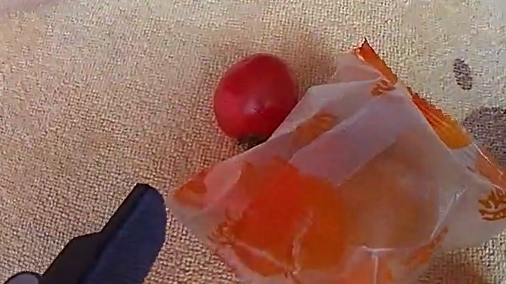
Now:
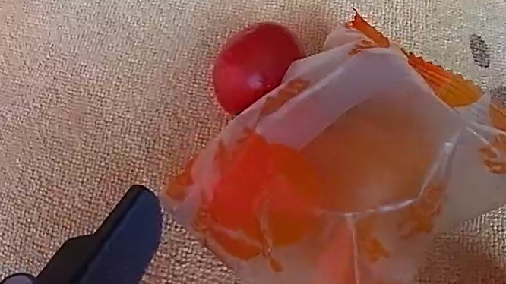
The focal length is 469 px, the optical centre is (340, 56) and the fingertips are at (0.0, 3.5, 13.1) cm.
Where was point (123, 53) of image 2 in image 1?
[132, 81]
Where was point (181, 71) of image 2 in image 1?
[186, 98]
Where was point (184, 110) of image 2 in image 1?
[188, 134]
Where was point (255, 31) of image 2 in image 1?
[252, 61]
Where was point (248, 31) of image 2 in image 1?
[245, 61]
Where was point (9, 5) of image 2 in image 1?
[25, 36]
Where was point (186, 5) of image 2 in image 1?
[189, 37]
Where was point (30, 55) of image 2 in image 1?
[46, 83]
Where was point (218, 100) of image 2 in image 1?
[219, 125]
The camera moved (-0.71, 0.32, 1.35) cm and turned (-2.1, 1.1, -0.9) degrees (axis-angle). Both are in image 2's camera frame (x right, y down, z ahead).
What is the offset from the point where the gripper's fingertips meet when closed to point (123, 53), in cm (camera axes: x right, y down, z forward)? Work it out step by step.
Match in image 1: (132, 81)
Lens distortion: too large to triangulate
Depth by eye ~ 14.9 cm
Right of the camera ~ -7.5 cm
Down from the camera ~ -0.1 cm
Offset = (right, down, depth) - fingertips = (-7.5, -0.1, 14.9) - (0.0, 3.5, 13.1) = (-7.5, -3.6, 1.8) cm
Would the fingertips close on that exact spot? no
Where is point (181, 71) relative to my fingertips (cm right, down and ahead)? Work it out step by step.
Match in image 1: (186, 98)
Lens distortion: small
Corrected for the turn = (186, 98) rotated by (2.1, -1.1, 0.9) degrees = (176, 78)
Shift in y = 78 - 71 = 7 px, too small to triangulate
Depth by eye ~ 14.9 cm
Right of the camera ~ -5.2 cm
Down from the camera ~ 0.5 cm
Offset = (right, down, depth) - fingertips = (-5.2, 0.5, 14.9) - (0.0, 3.5, 13.1) = (-5.2, -3.0, 1.8) cm
Would the fingertips close on that exact spot? no
